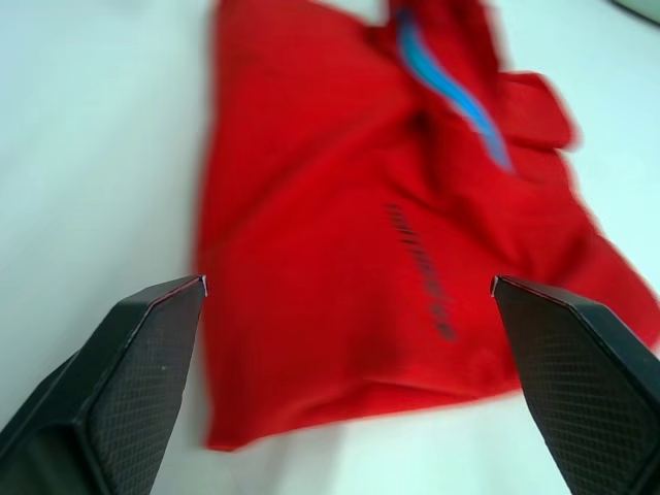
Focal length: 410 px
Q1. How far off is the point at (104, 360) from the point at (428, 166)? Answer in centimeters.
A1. 17.0 cm.

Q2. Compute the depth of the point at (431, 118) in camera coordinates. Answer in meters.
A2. 0.213 m.

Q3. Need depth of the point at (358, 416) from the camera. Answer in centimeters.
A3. 12.3 cm.

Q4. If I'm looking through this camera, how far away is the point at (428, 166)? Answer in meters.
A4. 0.198 m.

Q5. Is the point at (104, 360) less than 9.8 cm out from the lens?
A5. Yes.

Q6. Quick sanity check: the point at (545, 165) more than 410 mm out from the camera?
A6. No.

